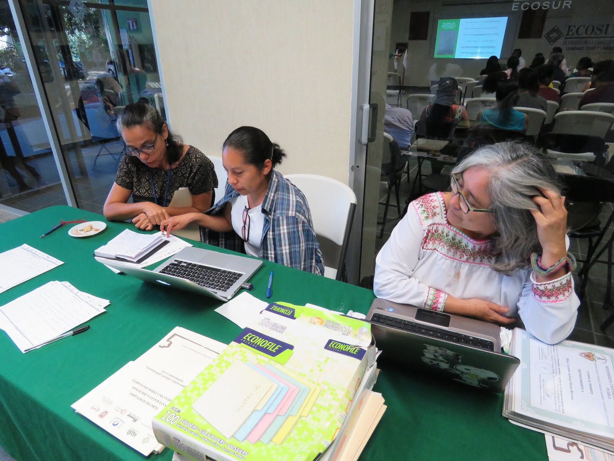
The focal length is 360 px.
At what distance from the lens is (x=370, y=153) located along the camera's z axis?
7.54ft

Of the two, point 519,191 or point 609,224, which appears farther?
point 609,224

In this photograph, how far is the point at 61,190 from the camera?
3885mm

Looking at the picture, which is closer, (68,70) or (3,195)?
(68,70)

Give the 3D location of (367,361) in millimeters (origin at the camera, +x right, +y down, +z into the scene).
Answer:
(133, 287, 779)

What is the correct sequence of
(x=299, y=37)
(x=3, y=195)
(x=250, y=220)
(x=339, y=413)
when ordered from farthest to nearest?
(x=3, y=195) > (x=299, y=37) > (x=250, y=220) > (x=339, y=413)

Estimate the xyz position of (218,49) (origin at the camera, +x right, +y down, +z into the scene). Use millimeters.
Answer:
(-601, -1227, 2414)

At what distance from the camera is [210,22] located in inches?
92.7

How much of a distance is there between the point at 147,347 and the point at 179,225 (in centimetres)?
78

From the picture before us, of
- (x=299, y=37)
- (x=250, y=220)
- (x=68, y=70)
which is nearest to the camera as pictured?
(x=250, y=220)

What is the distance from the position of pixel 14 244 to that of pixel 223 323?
47.1 inches

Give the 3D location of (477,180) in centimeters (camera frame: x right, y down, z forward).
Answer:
(50, -15, 105)

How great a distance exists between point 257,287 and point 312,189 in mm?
856

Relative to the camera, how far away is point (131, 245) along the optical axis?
1566 millimetres

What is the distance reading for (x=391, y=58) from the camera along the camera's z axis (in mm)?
2062

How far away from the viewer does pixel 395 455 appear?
0.73 m

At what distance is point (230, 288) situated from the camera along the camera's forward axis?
4.10 ft

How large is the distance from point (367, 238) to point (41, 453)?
206cm

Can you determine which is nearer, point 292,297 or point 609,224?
point 292,297

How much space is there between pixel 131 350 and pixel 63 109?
3.35 meters

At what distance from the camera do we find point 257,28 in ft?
7.29

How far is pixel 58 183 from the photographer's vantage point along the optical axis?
3861mm

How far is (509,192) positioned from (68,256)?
167 cm
